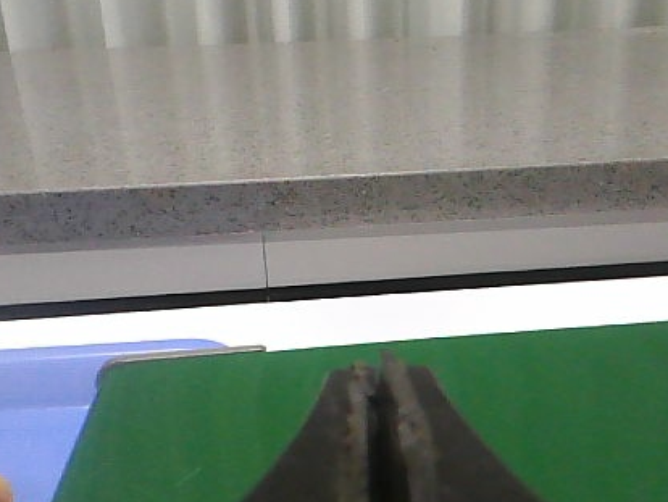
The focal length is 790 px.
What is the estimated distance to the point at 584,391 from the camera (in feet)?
1.125

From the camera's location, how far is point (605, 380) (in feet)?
1.150

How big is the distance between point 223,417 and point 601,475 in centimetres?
15.6

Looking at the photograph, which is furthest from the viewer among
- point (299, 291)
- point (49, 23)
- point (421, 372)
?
point (49, 23)

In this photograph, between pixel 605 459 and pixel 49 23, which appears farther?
pixel 49 23

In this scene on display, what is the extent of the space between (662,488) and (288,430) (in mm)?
147

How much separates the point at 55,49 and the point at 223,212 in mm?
649

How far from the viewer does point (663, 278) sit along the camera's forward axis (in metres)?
0.587

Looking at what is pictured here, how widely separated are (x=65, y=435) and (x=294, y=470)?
397 mm

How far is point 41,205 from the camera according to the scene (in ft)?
1.816

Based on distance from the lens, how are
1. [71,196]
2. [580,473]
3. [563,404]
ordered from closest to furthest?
[580,473] < [563,404] < [71,196]

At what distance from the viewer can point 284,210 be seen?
564mm

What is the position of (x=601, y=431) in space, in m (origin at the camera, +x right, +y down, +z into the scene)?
(0.108, 0.073, 0.318)

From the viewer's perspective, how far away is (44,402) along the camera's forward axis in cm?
47.4

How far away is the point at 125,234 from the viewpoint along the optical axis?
56.7cm

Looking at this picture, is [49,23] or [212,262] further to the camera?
[49,23]

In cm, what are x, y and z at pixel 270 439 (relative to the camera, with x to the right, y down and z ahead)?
(-2.6, 7.8, 32.9)

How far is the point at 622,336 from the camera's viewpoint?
1.253 feet

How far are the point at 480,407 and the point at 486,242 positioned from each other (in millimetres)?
263

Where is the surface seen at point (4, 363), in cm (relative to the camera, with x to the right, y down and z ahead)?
(-19.0, 6.5, 47.1)

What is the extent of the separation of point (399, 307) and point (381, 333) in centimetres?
3.9

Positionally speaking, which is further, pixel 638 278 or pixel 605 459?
pixel 638 278

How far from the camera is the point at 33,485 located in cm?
41.3
